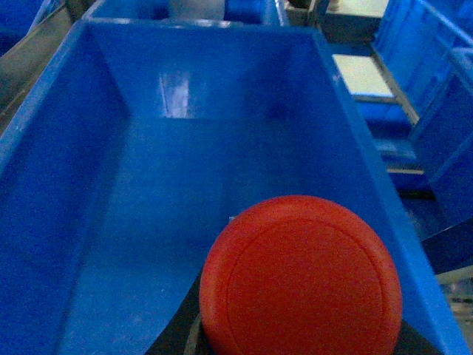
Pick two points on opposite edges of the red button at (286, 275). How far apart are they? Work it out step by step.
Real span ≈ 4.3 cm
Opposite edges: (201, 275), (397, 275)
Span in the image = 397 - 201 = 196 px
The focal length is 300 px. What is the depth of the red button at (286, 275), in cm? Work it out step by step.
Depth = focal length * real span / span in the image = 300 * 4.3 / 196 = 6.6 cm
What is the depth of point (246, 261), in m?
0.062
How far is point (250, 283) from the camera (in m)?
0.062
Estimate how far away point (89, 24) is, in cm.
43.6
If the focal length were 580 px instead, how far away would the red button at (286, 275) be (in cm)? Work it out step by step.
Depth = focal length * real span / span in the image = 580 * 4.3 / 196 = 12.7 cm
